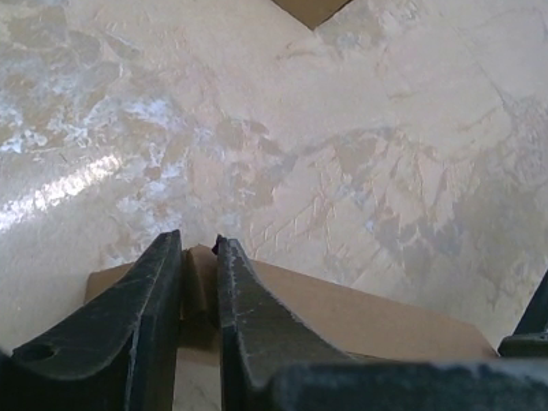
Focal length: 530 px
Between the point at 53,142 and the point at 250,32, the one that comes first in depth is the point at 53,142.
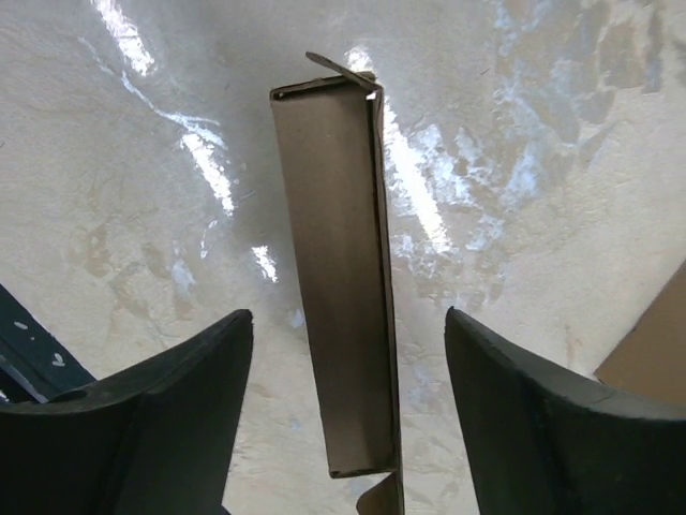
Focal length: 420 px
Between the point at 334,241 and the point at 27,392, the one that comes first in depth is the point at 334,241.
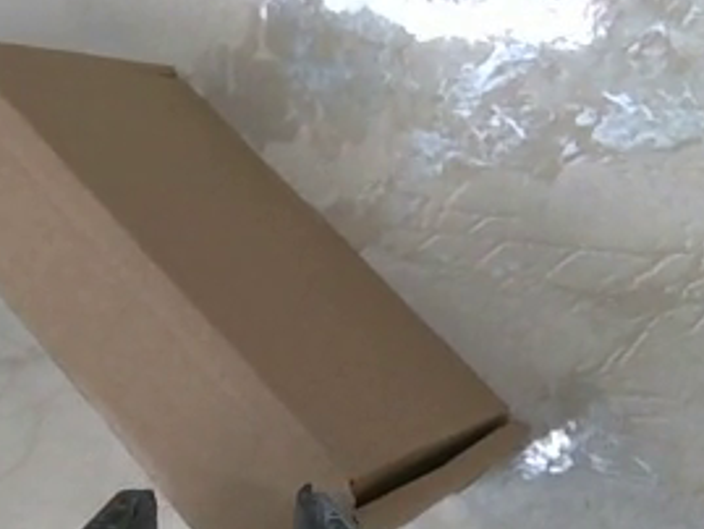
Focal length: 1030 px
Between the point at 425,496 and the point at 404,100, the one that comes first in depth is the point at 425,496.
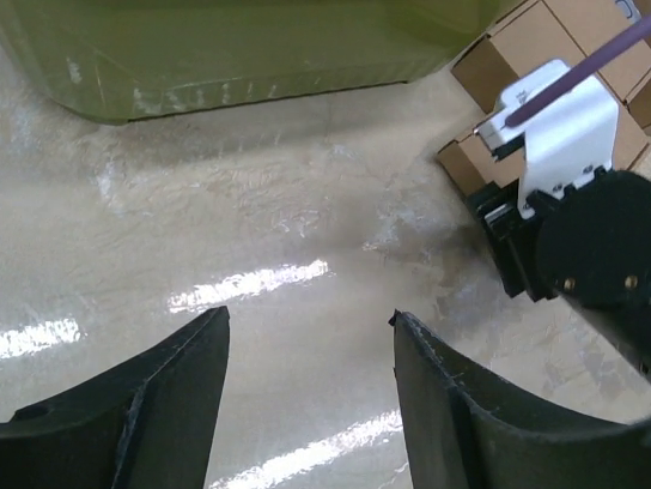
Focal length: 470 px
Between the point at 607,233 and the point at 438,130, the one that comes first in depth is the point at 607,233.
